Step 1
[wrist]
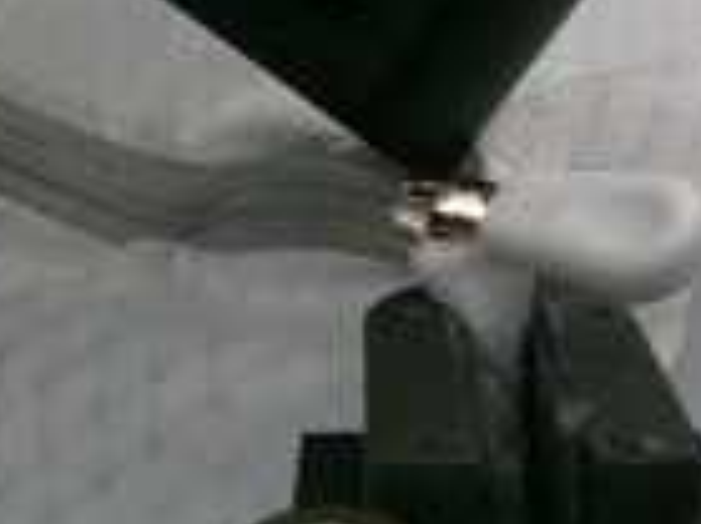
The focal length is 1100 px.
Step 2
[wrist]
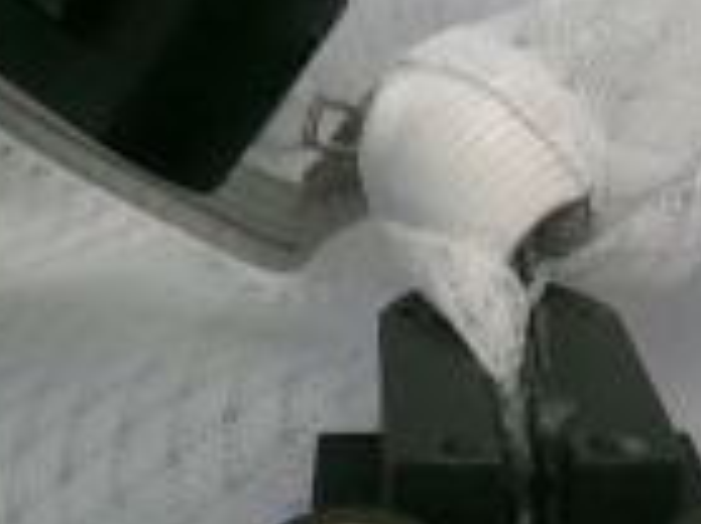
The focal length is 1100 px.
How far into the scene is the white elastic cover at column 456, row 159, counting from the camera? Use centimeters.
10.1 centimetres

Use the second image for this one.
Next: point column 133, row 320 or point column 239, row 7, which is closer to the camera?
point column 239, row 7

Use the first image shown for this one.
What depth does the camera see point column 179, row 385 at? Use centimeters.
12.9 centimetres

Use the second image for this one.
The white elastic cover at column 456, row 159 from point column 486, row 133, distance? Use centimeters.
0.4 centimetres

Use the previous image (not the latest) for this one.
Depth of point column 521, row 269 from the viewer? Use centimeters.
10.6 centimetres

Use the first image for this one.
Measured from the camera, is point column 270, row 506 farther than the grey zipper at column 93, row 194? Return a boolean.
false

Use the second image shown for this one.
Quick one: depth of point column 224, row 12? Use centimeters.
8.0 centimetres

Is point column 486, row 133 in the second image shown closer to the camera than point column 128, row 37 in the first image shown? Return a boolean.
true

